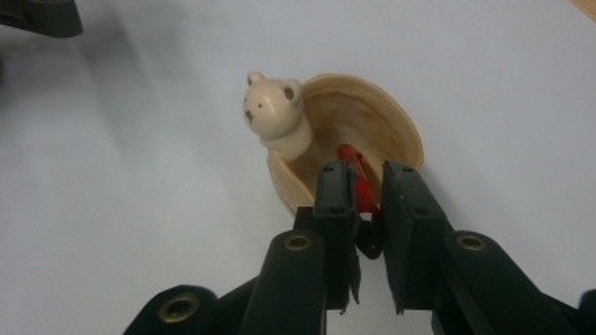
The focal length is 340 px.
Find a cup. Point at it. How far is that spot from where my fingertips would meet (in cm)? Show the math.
Where the fingertips would meet: pixel (358, 191), depth ≈ 11.2 cm
Cup: pixel (355, 115), depth ≈ 19.6 cm
Forward = object depth − fingertip depth = 19.6 − 11.2 = 8.4 cm
Right of the fingertips ≈ 0.5 cm
Down from the fingertips ≈ -3.9 cm
Straight-line distance = √(forward² + right² + down²) = √(8.4² + 0.5² + (-3.9)²) = 9.3 cm
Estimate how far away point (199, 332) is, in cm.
5.2
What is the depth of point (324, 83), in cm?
17.5
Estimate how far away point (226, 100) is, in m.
0.26
